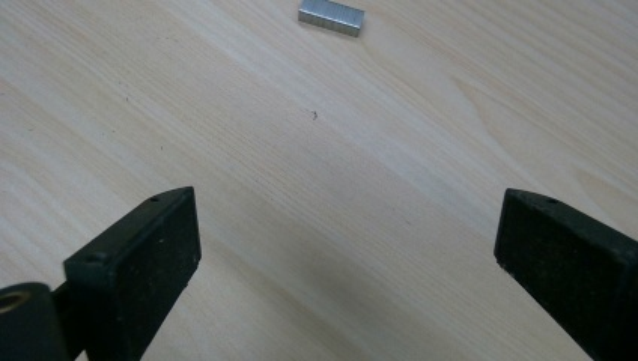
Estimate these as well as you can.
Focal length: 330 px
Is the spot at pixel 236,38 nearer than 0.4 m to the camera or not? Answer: Yes.
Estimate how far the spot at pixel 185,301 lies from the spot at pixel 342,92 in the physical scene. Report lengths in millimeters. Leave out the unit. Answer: 132
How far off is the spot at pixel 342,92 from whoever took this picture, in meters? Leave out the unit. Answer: 0.181
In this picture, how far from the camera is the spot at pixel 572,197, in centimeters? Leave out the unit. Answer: 18.0
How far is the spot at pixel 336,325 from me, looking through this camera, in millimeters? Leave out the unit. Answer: 154
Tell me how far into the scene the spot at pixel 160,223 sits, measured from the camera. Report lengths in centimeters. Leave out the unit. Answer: 7.3
